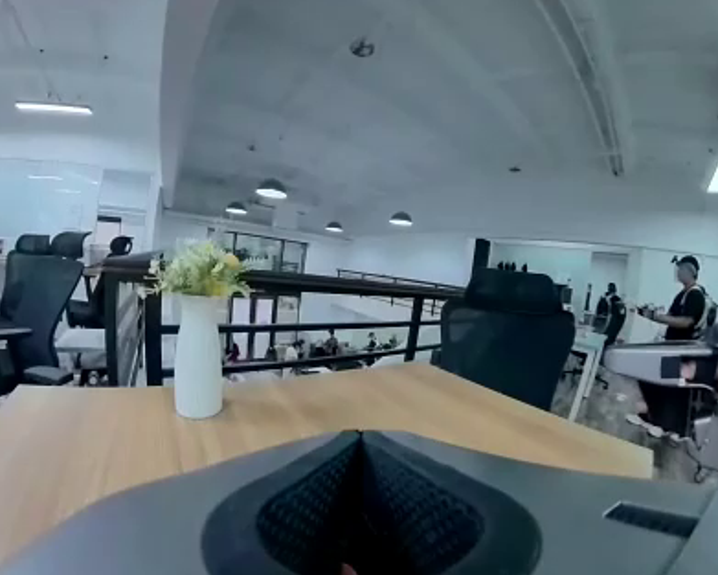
How much is the distance from pixel <283, 90> to pixel <265, 482>?
[A] 4.0m
[B] 8.5m
A
What's farther from the viewpoint: pixel <283, 90> or pixel <377, 68>?
[A] pixel <377, 68>
[B] pixel <283, 90>
B
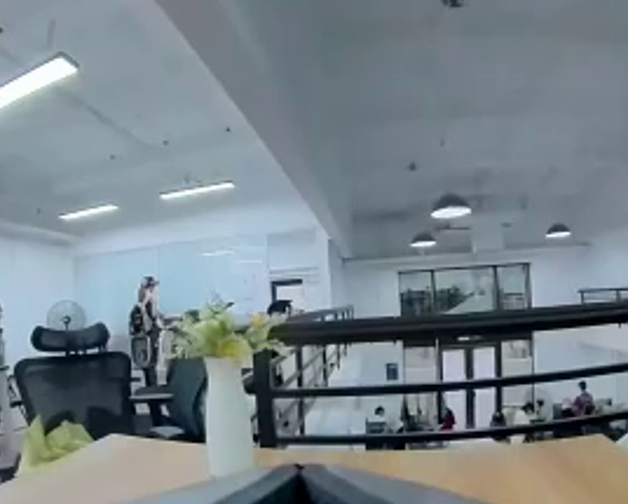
How much is the distance from pixel <249, 118> to pixel <108, 158>?
[A] 2.3m
[B] 3.7m
B
What's farther from the viewpoint: pixel <460, 465> or pixel <303, 259>?
[A] pixel <460, 465>
[B] pixel <303, 259>
B
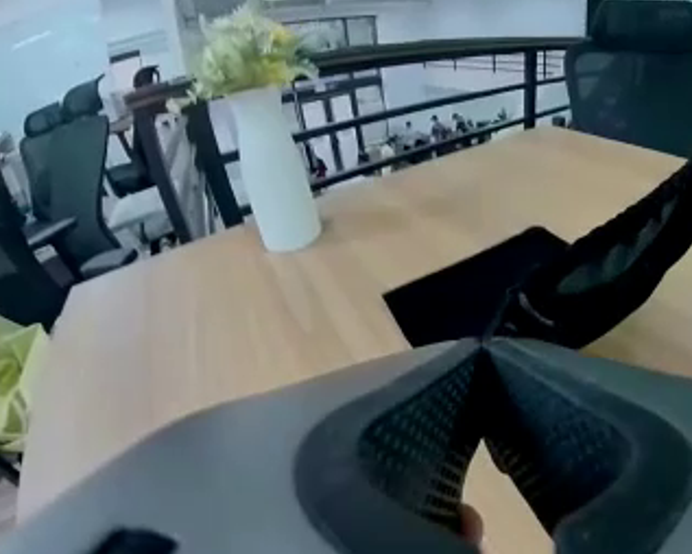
How much is the distance from pixel <511, 193> to pixel <509, 465>?
[A] 0.5m
[B] 0.2m
[C] 0.8m
[D] 0.3m
A
What's farther from the viewpoint: pixel <463, 350> or pixel <511, 193>?
[A] pixel <511, 193>
[B] pixel <463, 350>
A
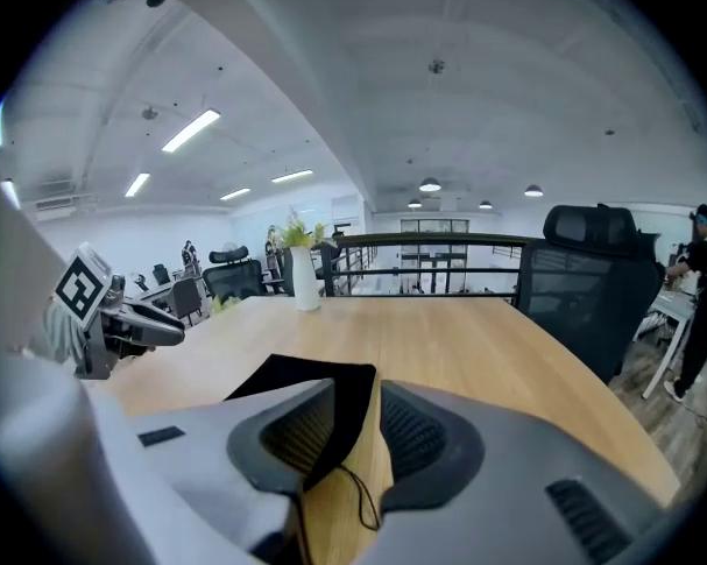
How much is the distance from pixel <306, 305> to pixel <228, 369>?
[A] 0.2m
[B] 0.3m
[C] 0.1m
B
What's farther from the viewpoint: pixel <306, 305> or pixel <326, 353>?
[A] pixel <326, 353>
[B] pixel <306, 305>
B
